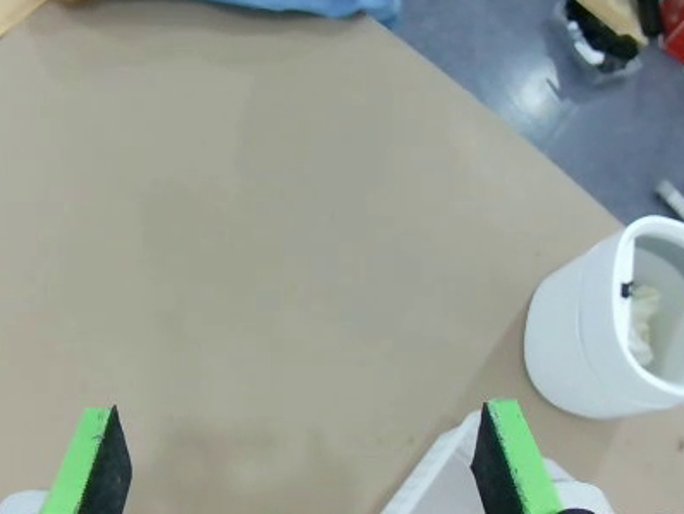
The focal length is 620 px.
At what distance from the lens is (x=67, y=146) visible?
500mm

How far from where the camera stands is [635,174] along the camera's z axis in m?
1.74

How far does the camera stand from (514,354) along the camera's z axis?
521mm

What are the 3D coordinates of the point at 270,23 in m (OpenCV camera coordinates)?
(-0.069, -0.229, 0.581)

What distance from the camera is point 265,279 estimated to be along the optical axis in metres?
0.50

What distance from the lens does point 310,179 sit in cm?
53.5

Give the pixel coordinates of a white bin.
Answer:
(604, 330)

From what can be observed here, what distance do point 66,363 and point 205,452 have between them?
0.13 metres

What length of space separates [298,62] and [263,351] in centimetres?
27.4

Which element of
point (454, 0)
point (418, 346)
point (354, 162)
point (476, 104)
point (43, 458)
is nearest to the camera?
point (43, 458)

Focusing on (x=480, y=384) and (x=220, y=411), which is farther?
(x=480, y=384)

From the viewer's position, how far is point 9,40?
521 millimetres

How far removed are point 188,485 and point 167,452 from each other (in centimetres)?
2.9

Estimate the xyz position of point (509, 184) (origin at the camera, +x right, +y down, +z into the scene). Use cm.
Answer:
(15.9, -6.8, 57.5)

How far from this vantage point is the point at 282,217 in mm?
518

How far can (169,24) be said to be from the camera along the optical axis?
559mm

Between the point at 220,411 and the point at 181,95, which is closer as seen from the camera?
the point at 220,411

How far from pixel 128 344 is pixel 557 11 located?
1.91 meters

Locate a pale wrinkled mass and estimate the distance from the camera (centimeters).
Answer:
[647, 315], 45.7 centimeters
